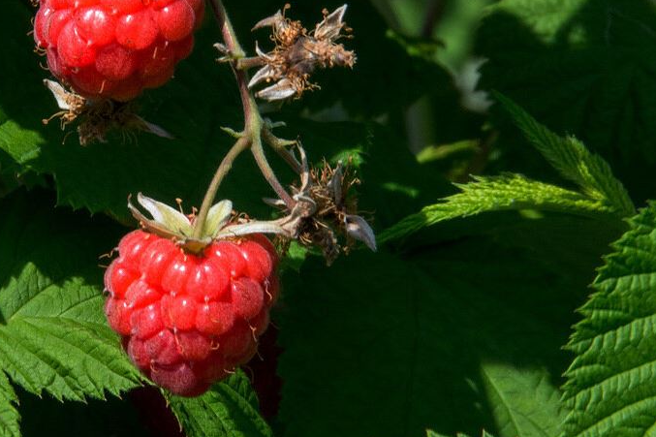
Checking: how far is the raspberry at [116, 11] from my camera right now (millimeters)? No need to be exact. -> 209 mm
is the thorny stem at [226, 30] further away than 370 mm from cam
Return a boolean. -> False
how far away is the dried sepal at [96, 115] from the camera in this shot
[millimeters] No need to be exact. -> 223 mm
Work out how far the point at [381, 317] is from the camera's viewpoint. [millimeters] No need to be exact. -> 252 mm
Please report the distance between the lens and the point at [592, 27]. [millimeters] No need to be exact. -> 302 mm
How much distance separates the camera from the point at [97, 61] (millimeters)? No need to be exact. -> 210 mm
